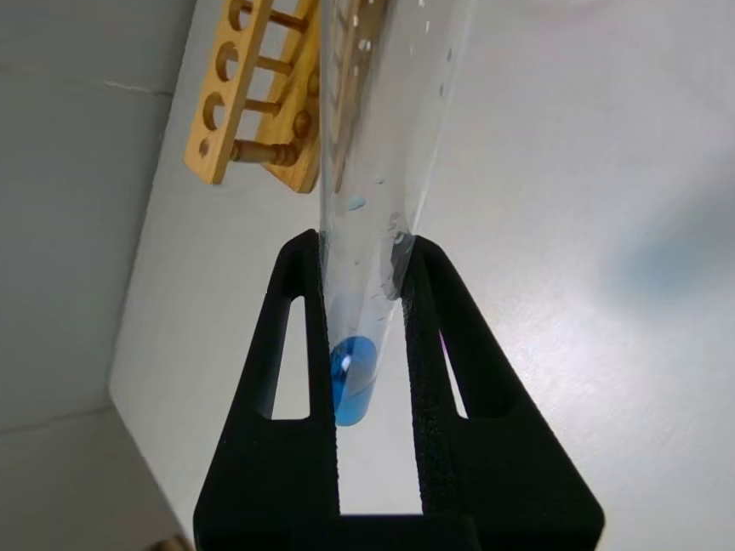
How far away does pixel (612, 441) sit from the point where this was shot in cm? Return JSON.
=> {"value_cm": 27.2}
How far away does pixel (536, 71) sit from the point where this was shot in cm? Return JSON.
=> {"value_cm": 28.5}
How far away does pixel (446, 229) sit from the point where this was shot in cm? Return JSON.
=> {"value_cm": 32.6}
How far away does pixel (709, 247) sit from the point where this was shot in cm? Return JSON.
=> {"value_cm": 24.2}
How far away does pixel (565, 182) sit from the point where this was shot in cm? Return JSON.
=> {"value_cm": 27.9}
